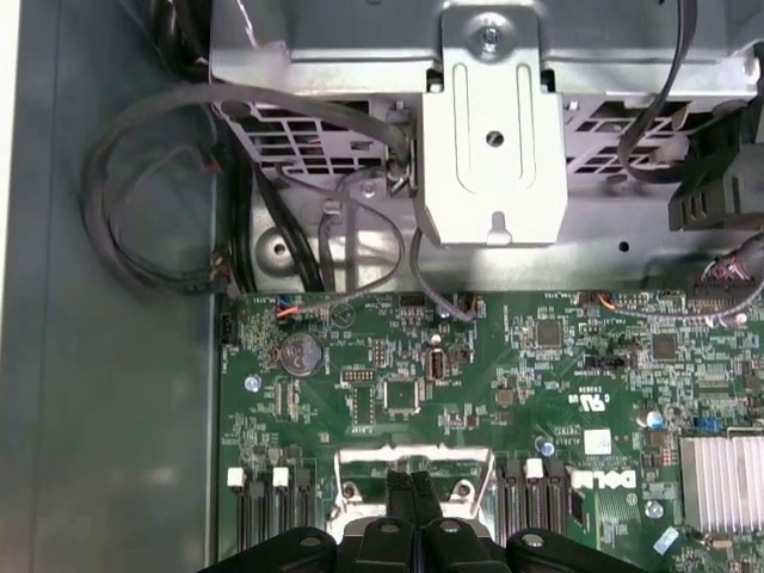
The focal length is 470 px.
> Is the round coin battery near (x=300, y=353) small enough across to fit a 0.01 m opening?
no
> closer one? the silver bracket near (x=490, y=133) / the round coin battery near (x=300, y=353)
The silver bracket.
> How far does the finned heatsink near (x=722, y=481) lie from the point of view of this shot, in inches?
Maybe 8.7 in.
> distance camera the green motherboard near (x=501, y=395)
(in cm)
About 23.1 cm.
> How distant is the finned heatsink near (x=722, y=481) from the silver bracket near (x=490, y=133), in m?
Roughly 0.199 m in a straight line.
